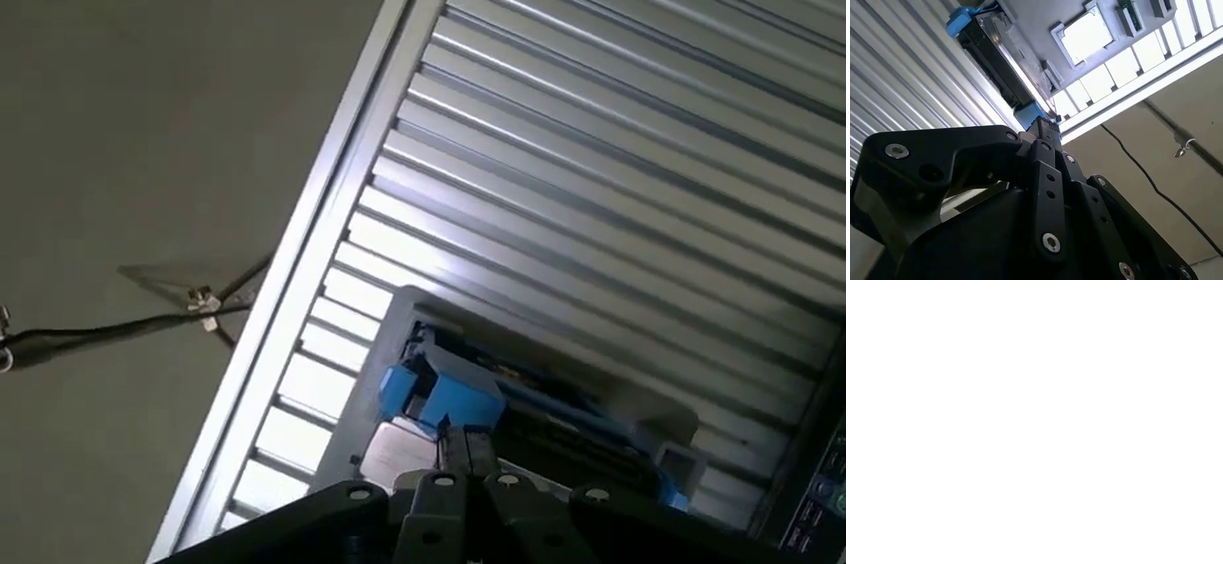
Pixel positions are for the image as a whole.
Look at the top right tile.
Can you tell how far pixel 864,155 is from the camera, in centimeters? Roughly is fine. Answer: 6 cm.
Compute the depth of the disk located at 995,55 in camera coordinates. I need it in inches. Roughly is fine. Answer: 6 in.
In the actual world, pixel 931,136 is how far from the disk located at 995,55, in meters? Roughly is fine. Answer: 0.10 m.
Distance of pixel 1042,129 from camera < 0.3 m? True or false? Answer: True.
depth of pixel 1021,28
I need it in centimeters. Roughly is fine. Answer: 28 cm.
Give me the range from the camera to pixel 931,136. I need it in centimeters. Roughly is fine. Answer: 8 cm.
